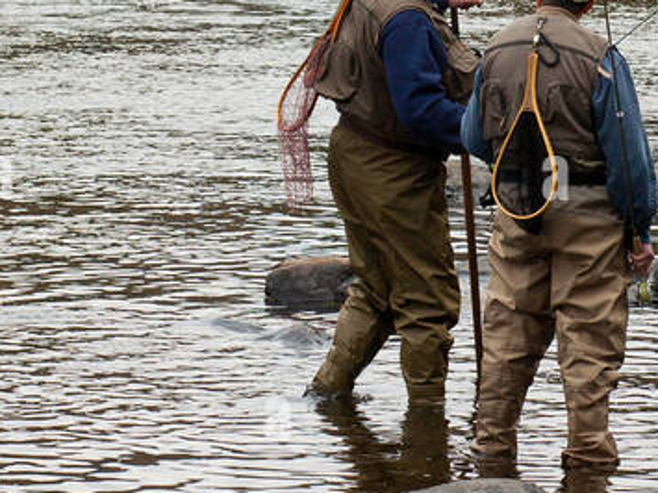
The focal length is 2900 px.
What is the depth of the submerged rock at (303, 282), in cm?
1252.3
